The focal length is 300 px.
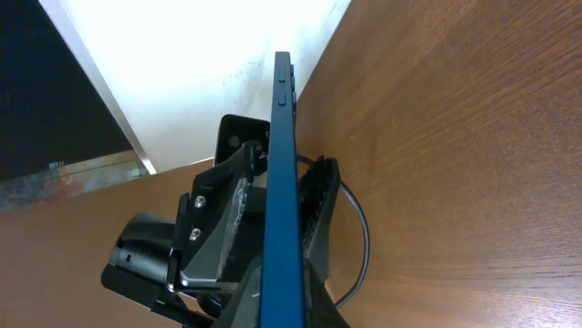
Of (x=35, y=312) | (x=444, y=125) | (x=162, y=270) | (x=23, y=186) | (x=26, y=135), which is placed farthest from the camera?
(x=23, y=186)

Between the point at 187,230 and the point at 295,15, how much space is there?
367 millimetres

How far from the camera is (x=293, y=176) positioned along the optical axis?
0.343 feet

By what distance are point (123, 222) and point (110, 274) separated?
649 millimetres

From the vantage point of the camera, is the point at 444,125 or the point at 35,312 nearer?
the point at 444,125

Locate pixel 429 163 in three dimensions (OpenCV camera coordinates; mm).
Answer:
(181, 0, 377)

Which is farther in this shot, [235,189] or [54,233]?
[54,233]

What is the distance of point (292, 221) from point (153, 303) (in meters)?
0.201

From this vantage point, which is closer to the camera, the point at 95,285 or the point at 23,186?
the point at 95,285

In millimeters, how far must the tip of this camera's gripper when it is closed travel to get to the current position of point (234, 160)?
70

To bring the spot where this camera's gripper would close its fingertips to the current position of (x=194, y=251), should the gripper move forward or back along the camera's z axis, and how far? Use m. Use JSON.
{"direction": "forward", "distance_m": 0.059}

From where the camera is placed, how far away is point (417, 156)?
15.49 inches

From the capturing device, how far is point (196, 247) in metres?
0.153

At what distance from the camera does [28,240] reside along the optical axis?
774mm

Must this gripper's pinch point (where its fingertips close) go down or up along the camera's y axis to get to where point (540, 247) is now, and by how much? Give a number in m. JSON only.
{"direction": "down", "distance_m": 0.044}

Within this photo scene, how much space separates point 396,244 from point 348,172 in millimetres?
157

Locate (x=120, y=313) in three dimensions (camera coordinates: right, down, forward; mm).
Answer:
(-421, 376, 733)

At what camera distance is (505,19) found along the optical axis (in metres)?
0.256

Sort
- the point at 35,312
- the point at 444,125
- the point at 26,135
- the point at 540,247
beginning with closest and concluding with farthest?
the point at 540,247 < the point at 444,125 < the point at 35,312 < the point at 26,135

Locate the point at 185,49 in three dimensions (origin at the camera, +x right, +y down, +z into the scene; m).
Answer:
(-0.146, -0.161, 0.418)

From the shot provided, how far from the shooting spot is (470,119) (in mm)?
310

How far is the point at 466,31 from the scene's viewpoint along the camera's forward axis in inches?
11.42

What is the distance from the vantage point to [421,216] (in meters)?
0.414

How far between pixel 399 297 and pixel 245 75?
1.568ft

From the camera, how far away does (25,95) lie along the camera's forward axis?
2.173 ft

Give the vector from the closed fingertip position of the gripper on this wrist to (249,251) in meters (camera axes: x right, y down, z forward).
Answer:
(-0.025, 0.021, 0.093)

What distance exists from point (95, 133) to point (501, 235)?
969 mm
